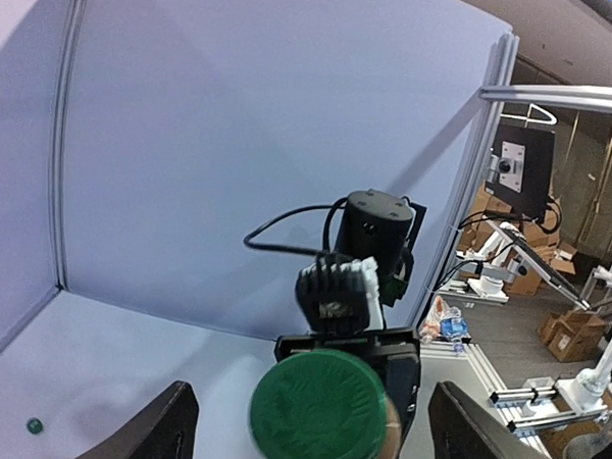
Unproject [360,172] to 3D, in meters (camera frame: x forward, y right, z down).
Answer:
(0.778, 0.124, -0.129)

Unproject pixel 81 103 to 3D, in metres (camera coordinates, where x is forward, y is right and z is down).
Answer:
(0.686, -0.549, -0.304)

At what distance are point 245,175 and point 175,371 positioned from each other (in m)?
0.46

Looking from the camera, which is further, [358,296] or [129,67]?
[129,67]

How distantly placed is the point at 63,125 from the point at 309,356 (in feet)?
2.97

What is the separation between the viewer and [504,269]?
0.85m

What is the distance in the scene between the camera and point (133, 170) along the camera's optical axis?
2.468 feet

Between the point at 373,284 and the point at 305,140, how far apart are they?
597 millimetres

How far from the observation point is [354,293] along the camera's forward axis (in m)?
0.17

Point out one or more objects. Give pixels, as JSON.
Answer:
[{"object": "small green cap", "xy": [34, 425]}]

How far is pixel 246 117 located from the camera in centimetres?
72.6

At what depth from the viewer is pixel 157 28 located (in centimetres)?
64.2

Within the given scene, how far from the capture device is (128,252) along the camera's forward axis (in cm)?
82.2

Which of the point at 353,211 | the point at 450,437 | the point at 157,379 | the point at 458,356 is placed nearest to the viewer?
the point at 450,437

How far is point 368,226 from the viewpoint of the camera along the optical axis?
0.25m

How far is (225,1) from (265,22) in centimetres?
10.5

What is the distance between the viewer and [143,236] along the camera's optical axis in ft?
2.65

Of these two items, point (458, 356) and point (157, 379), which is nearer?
point (157, 379)
